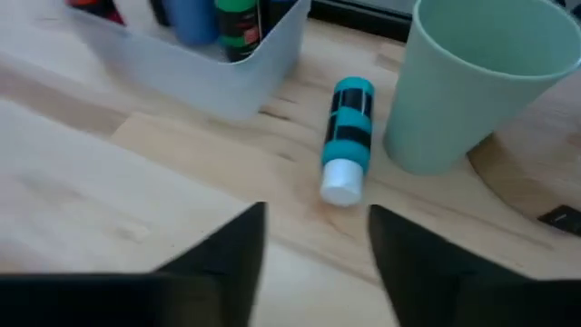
<question>is the teal bottle left of your jaws?
(a) Yes
(b) No</question>
<answer>b</answer>
<question>State which side of the image the pale green cup should be moved toward to align with the gripper.
(a) left
(b) right</question>
<answer>a</answer>
<question>Which way in the image, up or down, should the robot move the teal bottle to put it at the pale green cup?
(a) up
(b) down</question>
<answer>a</answer>
